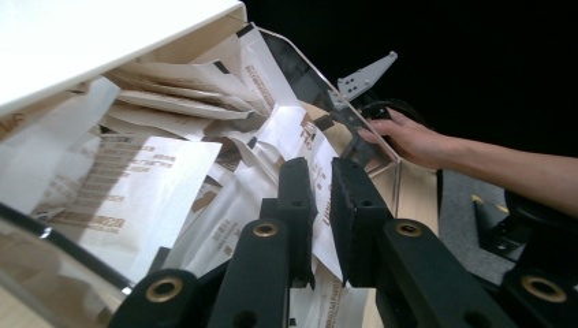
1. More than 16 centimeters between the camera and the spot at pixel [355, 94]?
Yes.
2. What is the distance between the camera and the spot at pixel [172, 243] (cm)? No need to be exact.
8 centimeters from the camera.
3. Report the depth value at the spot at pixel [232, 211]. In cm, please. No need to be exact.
The depth is 10 centimeters.
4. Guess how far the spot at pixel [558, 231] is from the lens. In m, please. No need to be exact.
Roughly 0.38 meters.
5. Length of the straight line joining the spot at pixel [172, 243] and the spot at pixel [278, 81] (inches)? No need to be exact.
About 4 inches, straight-line.
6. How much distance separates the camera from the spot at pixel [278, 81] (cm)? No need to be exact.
16 centimeters from the camera.
